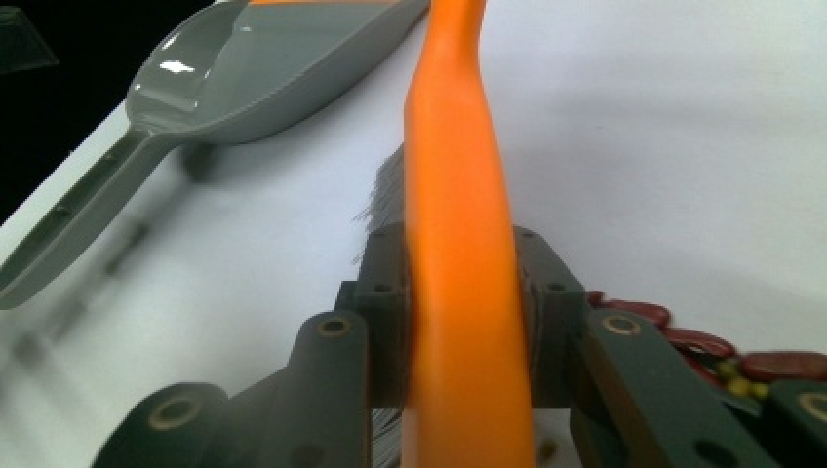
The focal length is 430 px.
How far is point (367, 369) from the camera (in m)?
0.060
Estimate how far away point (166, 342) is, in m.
0.185
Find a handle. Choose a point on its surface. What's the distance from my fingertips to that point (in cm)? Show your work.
Where the fingertips would meet: pixel (446, 257), depth ≈ 11.2 cm
Handle: pixel (77, 219), depth ≈ 19.5 cm
Forward = object depth − fingertip depth = 19.5 − 11.2 = 8.3 cm
Right of the fingertips ≈ -16.4 cm
Down from the fingertips ≈ -1.3 cm
Distance = √(forward² + right² + down²) = √(8.3² + (-16.4)² + (-1.3)²) = 18.4 cm
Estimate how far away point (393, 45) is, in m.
0.222
